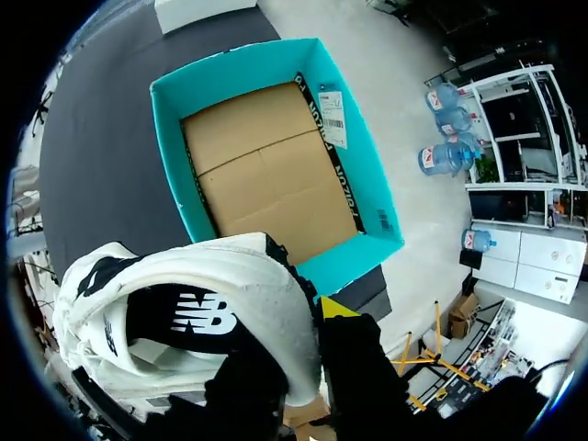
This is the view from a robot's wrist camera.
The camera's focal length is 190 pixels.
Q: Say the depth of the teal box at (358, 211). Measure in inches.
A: 15.4 in
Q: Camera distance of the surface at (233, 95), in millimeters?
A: 312 mm
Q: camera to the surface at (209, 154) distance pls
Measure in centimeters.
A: 32.5 cm
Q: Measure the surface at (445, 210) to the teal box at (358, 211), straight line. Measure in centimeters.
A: 185.9 cm
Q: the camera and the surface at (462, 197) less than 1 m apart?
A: no
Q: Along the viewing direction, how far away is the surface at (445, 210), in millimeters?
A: 1667 mm
